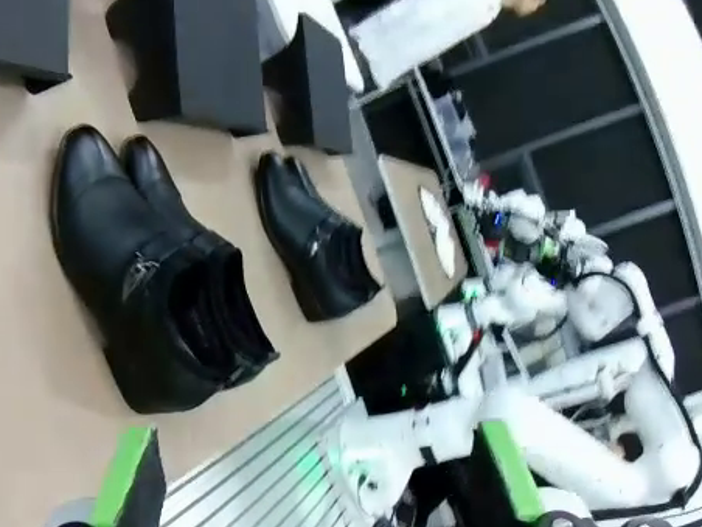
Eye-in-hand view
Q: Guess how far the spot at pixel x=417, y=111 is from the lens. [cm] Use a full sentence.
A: The range from the camera to the spot at pixel x=417, y=111 is 429.9 cm.
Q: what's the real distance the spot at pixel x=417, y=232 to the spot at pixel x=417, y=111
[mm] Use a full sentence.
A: The spot at pixel x=417, y=111 lies at a distance from the spot at pixel x=417, y=232 of about 2281 mm.
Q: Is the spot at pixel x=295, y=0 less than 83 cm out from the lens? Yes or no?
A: No.
